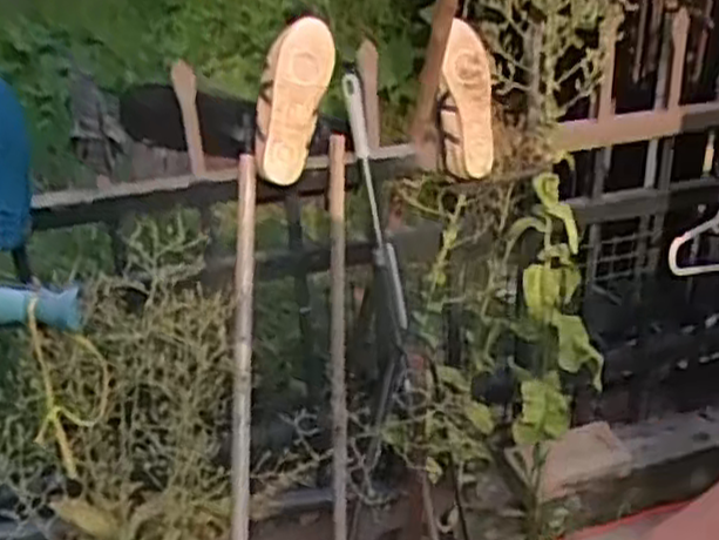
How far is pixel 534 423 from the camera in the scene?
1611mm

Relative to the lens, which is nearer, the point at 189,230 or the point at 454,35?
the point at 189,230

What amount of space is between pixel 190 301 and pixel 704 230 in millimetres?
1149

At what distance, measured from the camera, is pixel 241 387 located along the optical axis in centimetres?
130.6

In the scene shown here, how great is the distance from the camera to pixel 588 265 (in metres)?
1.919

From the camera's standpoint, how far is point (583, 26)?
1.620m

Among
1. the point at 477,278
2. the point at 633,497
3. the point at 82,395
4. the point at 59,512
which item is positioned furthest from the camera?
the point at 633,497

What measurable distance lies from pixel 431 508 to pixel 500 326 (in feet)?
1.352

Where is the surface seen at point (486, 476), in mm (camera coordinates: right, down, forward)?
(264, 429, 1824)

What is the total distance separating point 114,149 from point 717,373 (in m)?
1.608

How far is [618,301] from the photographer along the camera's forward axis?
6.800 feet

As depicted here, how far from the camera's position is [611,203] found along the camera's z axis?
1.836 metres

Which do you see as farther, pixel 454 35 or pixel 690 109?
pixel 690 109

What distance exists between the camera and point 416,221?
163.5 cm

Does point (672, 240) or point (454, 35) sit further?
point (672, 240)

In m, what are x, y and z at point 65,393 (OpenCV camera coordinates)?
(-0.410, 0.173, 1.251)

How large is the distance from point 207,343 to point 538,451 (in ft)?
2.357

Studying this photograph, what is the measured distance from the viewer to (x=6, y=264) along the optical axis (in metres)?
1.356

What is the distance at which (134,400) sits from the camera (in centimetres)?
134.4

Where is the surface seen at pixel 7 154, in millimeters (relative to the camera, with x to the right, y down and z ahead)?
(-486, -159, 1252)

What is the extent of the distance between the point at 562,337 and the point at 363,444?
0.424 m

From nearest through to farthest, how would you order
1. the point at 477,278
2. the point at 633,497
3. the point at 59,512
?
the point at 59,512
the point at 477,278
the point at 633,497

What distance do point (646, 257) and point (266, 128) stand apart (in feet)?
3.366
